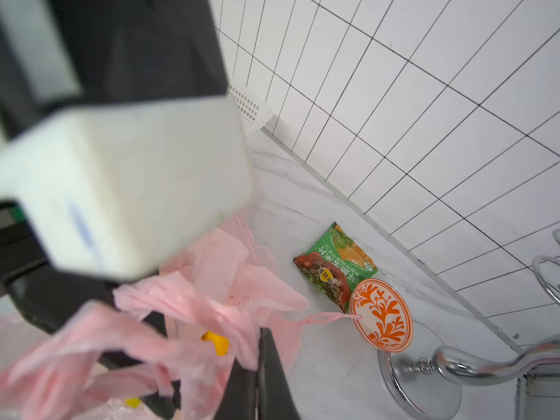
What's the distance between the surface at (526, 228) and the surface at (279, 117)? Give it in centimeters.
57
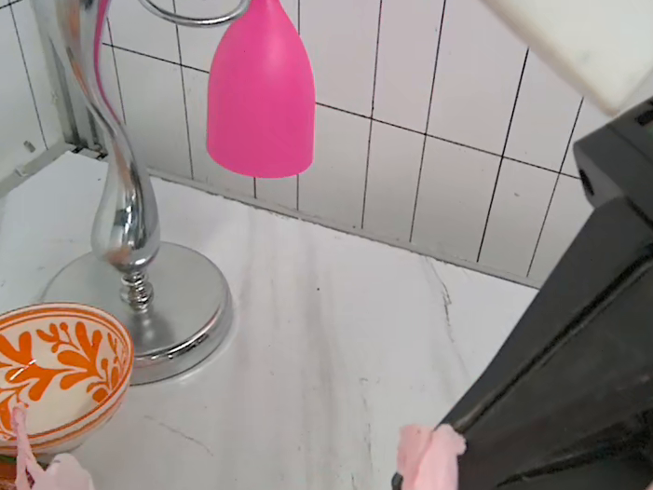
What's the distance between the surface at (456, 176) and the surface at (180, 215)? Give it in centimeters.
29
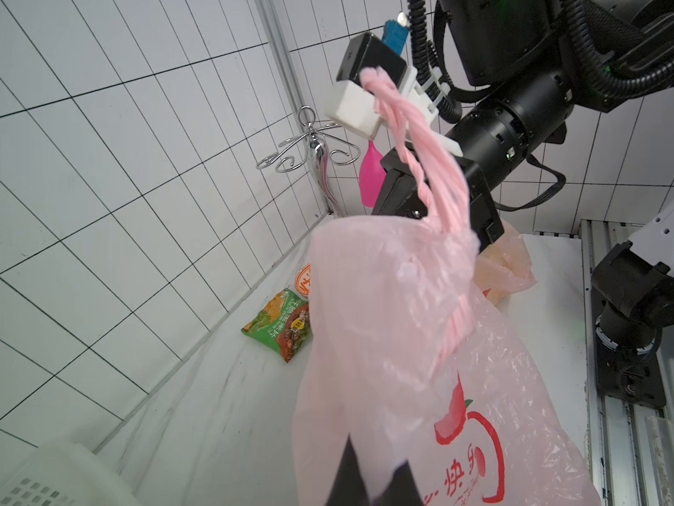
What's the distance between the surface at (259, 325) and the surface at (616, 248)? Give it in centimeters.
60
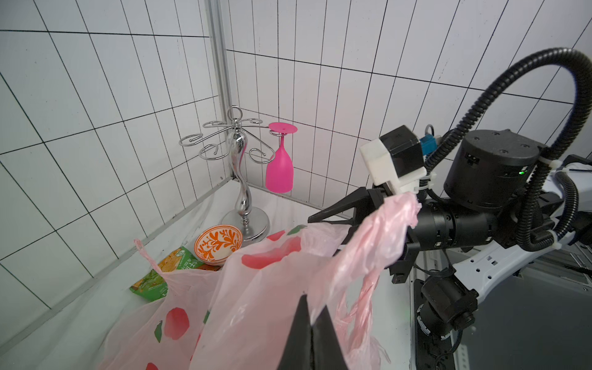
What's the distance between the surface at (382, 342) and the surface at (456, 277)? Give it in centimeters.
20
